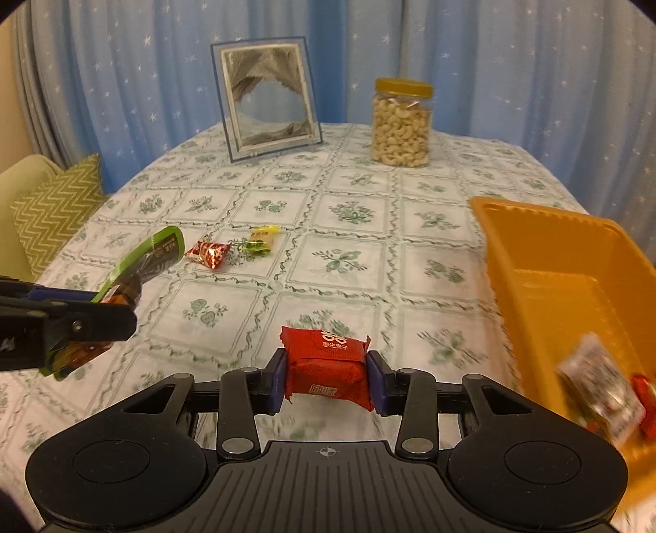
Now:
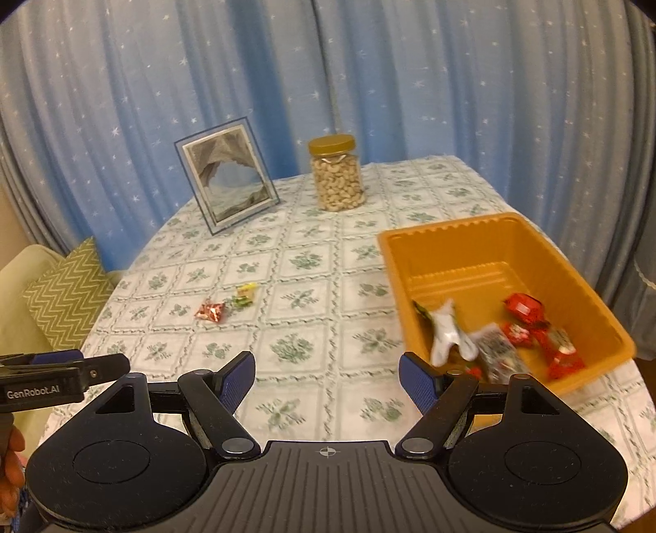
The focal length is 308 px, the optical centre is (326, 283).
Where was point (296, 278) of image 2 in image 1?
[336, 232]
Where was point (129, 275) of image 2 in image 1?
[120, 194]
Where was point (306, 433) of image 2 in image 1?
hidden
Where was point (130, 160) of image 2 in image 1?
[156, 74]
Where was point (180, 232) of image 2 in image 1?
[193, 155]
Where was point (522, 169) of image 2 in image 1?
[582, 184]
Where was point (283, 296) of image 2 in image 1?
[315, 252]
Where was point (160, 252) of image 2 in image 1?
[164, 173]
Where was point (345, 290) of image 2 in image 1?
[406, 262]
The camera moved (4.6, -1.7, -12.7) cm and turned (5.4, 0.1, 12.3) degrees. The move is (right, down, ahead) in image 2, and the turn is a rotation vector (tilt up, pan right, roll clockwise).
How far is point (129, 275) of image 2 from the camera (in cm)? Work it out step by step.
In image 1: (120, 194)
Lens distortion: too large to triangulate
Estimated depth ≈ 56.9 cm
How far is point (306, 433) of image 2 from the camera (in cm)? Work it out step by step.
In image 1: hidden, so can't triangulate
Estimated depth ≈ 26.0 cm
